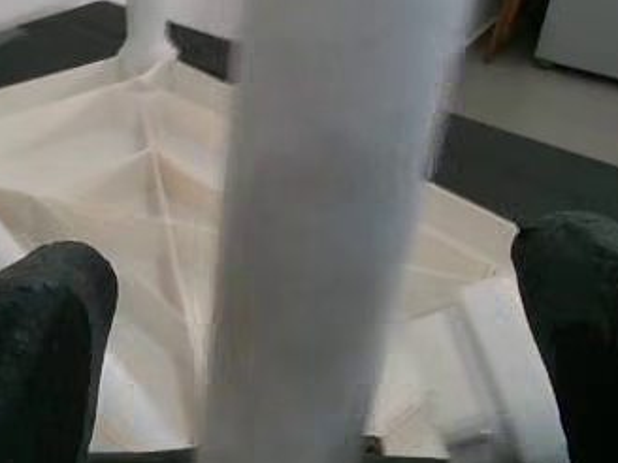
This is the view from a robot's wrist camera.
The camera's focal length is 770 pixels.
Prompt: From the camera's point of view, is the surface at (x=134, y=217) more than 1100 mm away?
Response: no

Prompt: If I'm looking through this camera, how far away is the leg at (x=349, y=96) (millimetres)? Reply in plain English.
Response: About 90 mm.

Prompt: Guess how far the surface at (x=27, y=413) is from the lens. Use millimetres. Reply in plain English.
Response: 70 mm, roughly.

Prompt: distance from camera to the surface at (x=279, y=189) (millimetres)? Reply in plain English.
Response: Estimated at 98 mm.

Prompt: Okay, the surface at (x=113, y=110) versus the surface at (x=44, y=202): which one's closer to the camera? Reply in plain English.
Response: the surface at (x=44, y=202)

